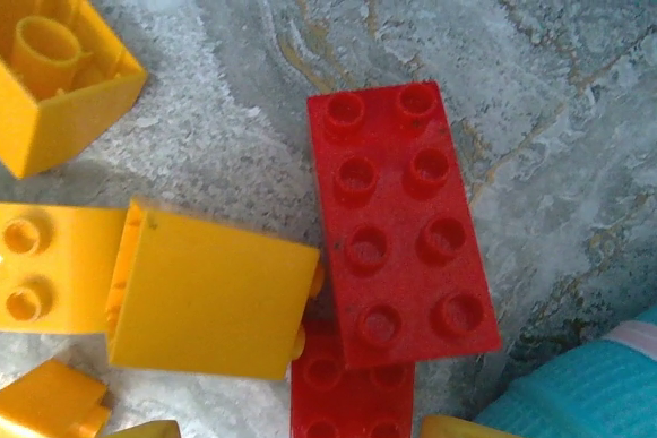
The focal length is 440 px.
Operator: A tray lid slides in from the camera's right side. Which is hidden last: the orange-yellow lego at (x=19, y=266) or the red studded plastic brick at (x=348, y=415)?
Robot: the orange-yellow lego
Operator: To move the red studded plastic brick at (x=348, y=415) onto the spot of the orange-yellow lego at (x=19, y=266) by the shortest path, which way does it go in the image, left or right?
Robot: left
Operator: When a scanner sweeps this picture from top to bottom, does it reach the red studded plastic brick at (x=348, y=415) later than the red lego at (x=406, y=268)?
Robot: yes
